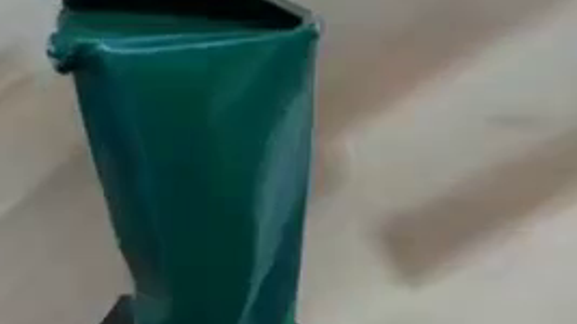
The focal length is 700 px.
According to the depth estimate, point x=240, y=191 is 7 centimeters from the camera.
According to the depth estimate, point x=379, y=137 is 17 centimeters from the camera.
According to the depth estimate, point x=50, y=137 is 15 centimeters from the camera.
